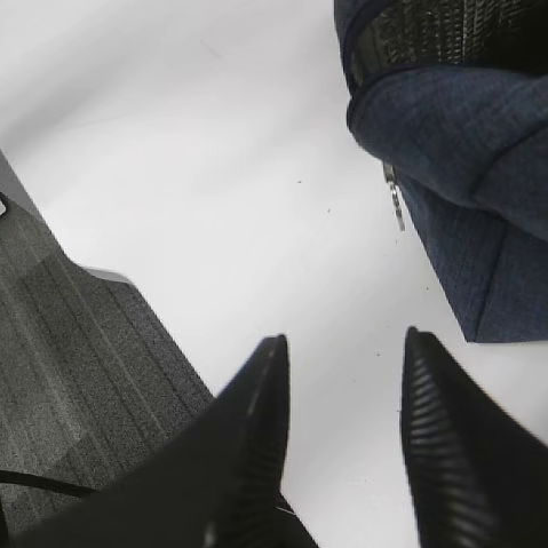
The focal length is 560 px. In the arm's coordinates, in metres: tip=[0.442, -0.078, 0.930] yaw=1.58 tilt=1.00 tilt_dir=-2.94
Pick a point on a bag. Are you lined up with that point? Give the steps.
Bag: pixel (541, 128)
Spot straight below the gripper: (438, 486)
Gap right in the image ~ 0.052 m
Gap up in the image ~ 0.057 m
Image right, in the arm's axes = (cos(yaw), sin(yaw)) = (cos(1.58), sin(1.58)) = (-0.009, 1.000)
Image up, in the arm's axes = (-sin(yaw), cos(yaw)) = (-1.000, -0.009)
Move = gap right * image right + gap up * image up = 0.052 * (-0.009, 1.000) + 0.057 * (-1.000, -0.009) = (-0.057, 0.051) m
Target = tip + move = (0.442, -0.078) + (-0.057, 0.051) = (0.385, -0.027) m
Length of the move = sqrt((-0.057)**2 + 0.051**2) = 0.076 m
Lined up (within 0.02 m)? 0.076 >= 0.02, so no
